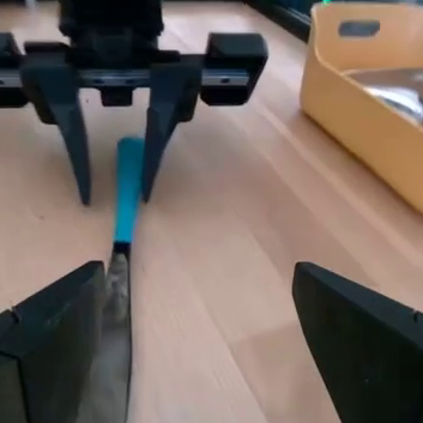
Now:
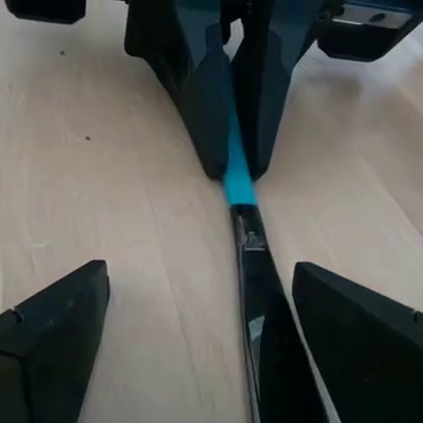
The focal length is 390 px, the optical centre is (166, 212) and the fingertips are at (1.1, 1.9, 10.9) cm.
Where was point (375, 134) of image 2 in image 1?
[244, 191]
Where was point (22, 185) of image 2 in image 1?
[0, 255]
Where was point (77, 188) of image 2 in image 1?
[38, 255]
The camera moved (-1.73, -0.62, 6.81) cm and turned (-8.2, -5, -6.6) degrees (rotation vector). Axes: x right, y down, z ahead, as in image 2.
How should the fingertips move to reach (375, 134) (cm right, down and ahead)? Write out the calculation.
Match in image 1: (244, 191)
Lens distortion: small
Corrected for the turn = (244, 191) rotated by (8.2, 5, 6.6) degrees = (287, 145)
Parallax in x = 287 − 375 = -88 px
Pixels from centre = 287 − 166 = 121 px
Depth = (focal length × move right − pixels from centre × move ahead) / parallax = (390 × (-1.73) − 121 × 6.81) / (-88) = (-674.7 − 824.01) / (-88) = -1498.71 / (-88) = 17.0 cm
Right of the camera = (x − centre x) × depth / focal length = (375 − 166) × 17.0 / 390 = 9.1 cm
Down from the camera = (y − centre y) × depth / focal length = (134 − 212) × 17.0 / 390 = -3.4 cm
Offset = (right, down, depth) − fingertips = (9.1, -3.4, 17.0) − (1.1, 1.9, 10.9) = (8.0, -5.3, 6.1) cm
Between the fingers? no
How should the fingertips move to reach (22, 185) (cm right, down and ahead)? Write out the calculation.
Match in image 1: (0, 255)
Lens distortion: small, but the parallax is too slight for a reliable depth
Estimated depth ≈ 12.2 cm
Right of the camera = (x − centre x) × depth / focal length = (22 − 166) × 12.2 / 390 = -4.5 cm
Down from the camera = (y − centre y) × depth / focal length = (185 − 212) × 12.2 / 390 = -0.8 cm
Offset = (right, down, depth) − fingertips = (-4.5, -0.8, 12.2) − (1.1, 1.9, 10.9) = (-5.6, -2.7, 1.3) cm
Between the fingers? no
